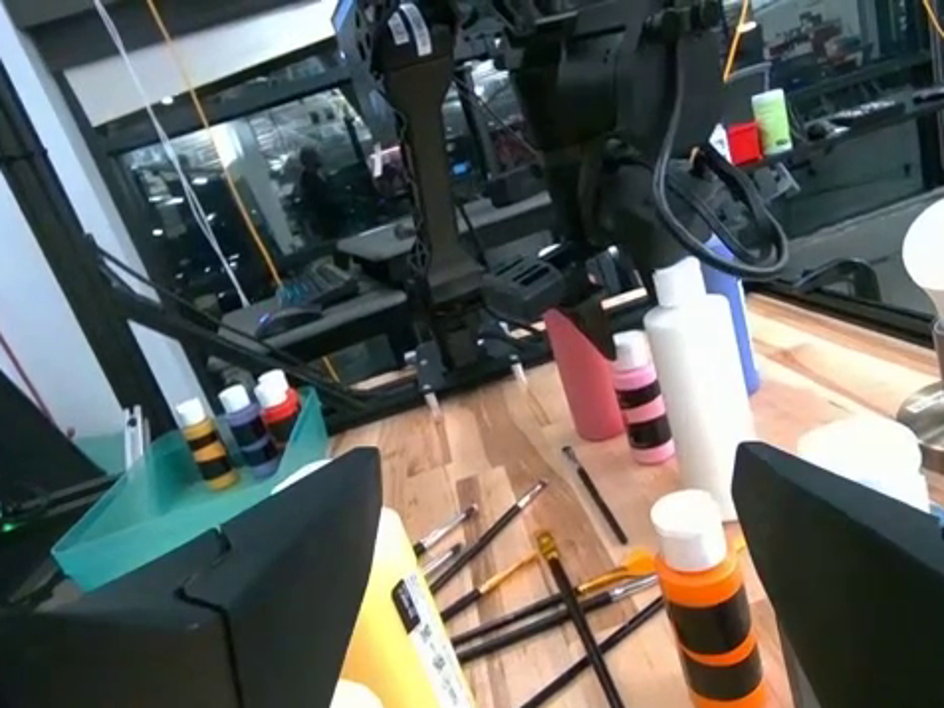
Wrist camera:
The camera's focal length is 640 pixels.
Q1. Could you work out how far sideways the hand has to go to line up with the orange-and-black striped bottle at (701, 564)?
A1. Looks like 6.3 centimeters to the right.

Q2. how much to nudge the hand left or right for the pink bottle at (639, 393)
A2. Just about 8.3 centimeters to the right.

Q3. From what the wrist cam shows, up or down to be dead-on the orange-and-black striped bottle at (701, 564)?
A3. The answer is down.

